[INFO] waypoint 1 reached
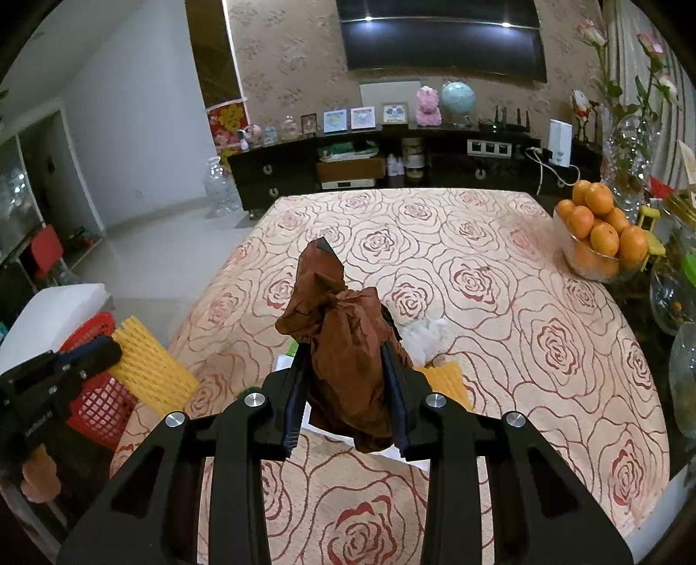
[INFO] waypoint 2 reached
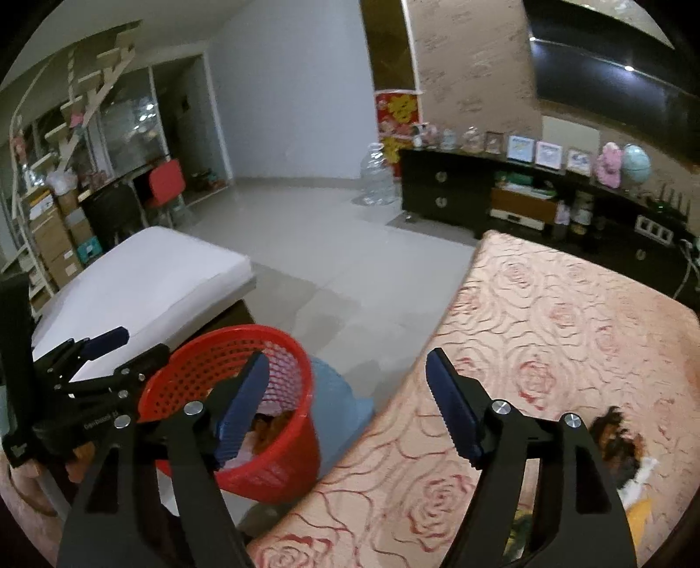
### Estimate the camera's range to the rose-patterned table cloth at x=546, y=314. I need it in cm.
33.5

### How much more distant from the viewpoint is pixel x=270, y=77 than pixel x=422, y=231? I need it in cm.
53.1

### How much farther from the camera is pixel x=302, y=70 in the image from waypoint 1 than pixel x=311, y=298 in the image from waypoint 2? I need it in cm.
18.8

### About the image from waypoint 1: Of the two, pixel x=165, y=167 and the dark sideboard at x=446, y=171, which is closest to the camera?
dark sideboard at x=446, y=171

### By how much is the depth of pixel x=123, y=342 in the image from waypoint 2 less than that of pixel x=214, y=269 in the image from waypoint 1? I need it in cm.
103.6

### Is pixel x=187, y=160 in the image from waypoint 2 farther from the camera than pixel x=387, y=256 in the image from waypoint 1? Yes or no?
yes

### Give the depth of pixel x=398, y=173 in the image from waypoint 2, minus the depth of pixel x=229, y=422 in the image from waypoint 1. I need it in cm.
178.8

